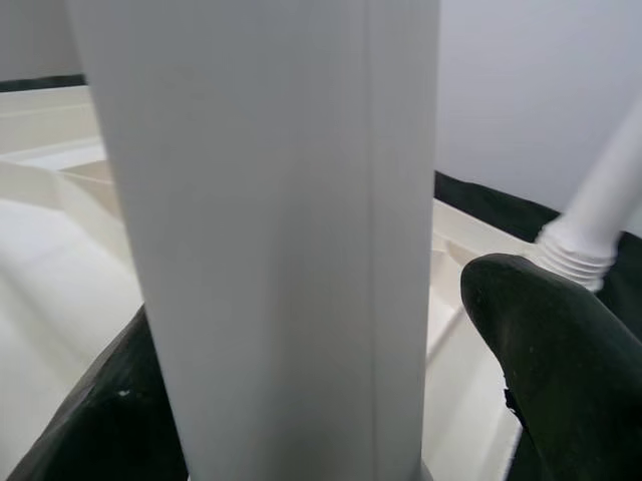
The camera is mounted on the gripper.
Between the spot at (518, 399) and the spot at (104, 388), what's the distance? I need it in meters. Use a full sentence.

The direct distance between the spot at (518, 399) and the spot at (104, 388) works out to 0.07 meters.

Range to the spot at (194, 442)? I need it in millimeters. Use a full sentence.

The spot at (194, 442) lies at roughly 61 millimeters from the camera.

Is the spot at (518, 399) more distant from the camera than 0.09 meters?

Nope.

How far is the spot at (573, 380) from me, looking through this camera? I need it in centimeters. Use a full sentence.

From the lens, the spot at (573, 380) is about 6 centimeters away.

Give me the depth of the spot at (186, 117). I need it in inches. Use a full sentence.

From where the picture was taken, the spot at (186, 117) is about 2 inches away.

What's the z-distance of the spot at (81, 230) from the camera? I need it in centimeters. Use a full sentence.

The camera sees the spot at (81, 230) at a depth of 28 centimeters.

